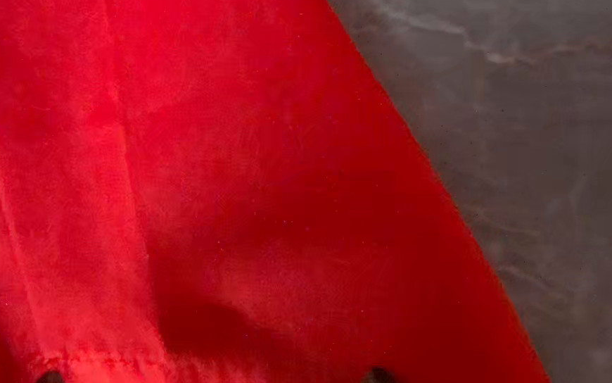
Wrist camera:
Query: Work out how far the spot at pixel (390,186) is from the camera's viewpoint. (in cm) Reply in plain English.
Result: 9.9 cm.
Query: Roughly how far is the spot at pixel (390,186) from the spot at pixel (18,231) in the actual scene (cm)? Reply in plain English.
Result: My estimate is 8.5 cm.
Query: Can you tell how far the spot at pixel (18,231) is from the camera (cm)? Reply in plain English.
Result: The depth is 10.4 cm.
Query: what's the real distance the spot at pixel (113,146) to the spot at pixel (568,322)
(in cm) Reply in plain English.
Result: It comes to 9.9 cm.
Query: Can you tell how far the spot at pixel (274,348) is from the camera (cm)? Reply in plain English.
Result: The spot at pixel (274,348) sits about 10.6 cm away.
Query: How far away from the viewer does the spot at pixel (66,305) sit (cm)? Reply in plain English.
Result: The depth is 10.9 cm.
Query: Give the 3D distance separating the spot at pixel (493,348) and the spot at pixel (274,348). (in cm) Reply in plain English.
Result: 4.1 cm
